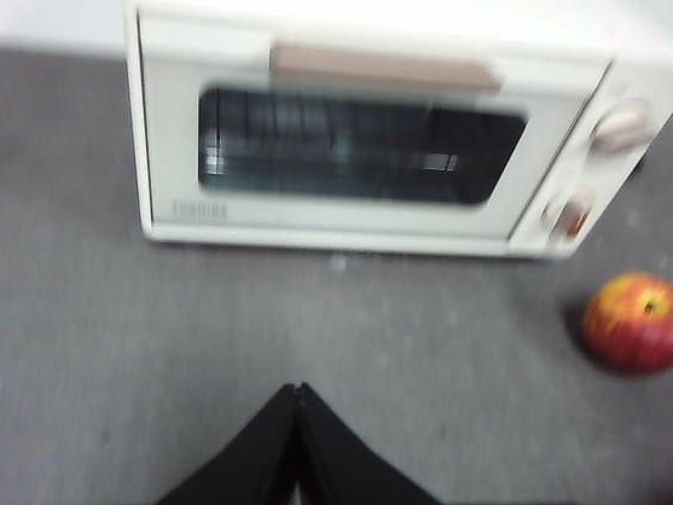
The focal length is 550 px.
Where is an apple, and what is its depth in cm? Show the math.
Location: (627, 321)
Edges: (625, 273), (625, 372)
Size in the image = 372 - 273 = 99 px
Actual size ≈ 7.5 cm
Depth = focal length · actual size / size in the image = 550 · 7.5 / 99 = 41.7 cm
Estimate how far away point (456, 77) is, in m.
0.319
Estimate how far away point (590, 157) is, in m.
0.398
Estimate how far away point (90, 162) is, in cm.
51.1
